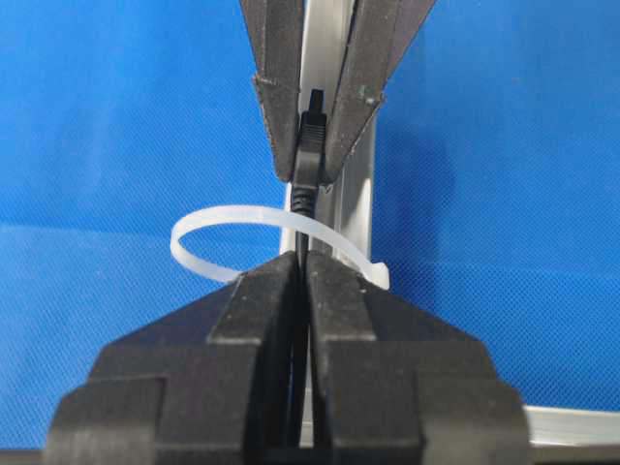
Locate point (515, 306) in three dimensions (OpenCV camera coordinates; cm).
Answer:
(7.5, 2.3, 22.5)

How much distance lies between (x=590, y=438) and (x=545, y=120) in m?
0.136

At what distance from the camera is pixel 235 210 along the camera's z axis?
150 millimetres

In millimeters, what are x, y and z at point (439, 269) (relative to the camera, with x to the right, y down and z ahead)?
(49, 10, 231)

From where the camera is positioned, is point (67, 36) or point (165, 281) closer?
point (165, 281)

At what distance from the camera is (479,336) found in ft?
0.722

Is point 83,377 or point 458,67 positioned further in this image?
point 458,67

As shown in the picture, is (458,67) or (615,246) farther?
(458,67)

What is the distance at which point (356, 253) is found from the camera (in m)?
0.175

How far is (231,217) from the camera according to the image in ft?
0.491

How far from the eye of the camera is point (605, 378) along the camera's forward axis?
0.701 ft

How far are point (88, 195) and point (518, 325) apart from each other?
167 millimetres

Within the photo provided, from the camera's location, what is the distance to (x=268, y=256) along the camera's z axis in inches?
9.11

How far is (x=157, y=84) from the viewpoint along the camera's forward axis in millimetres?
268

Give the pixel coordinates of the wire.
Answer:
[303, 207]

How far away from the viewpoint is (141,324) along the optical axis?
0.220 metres

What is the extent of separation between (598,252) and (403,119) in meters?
0.092
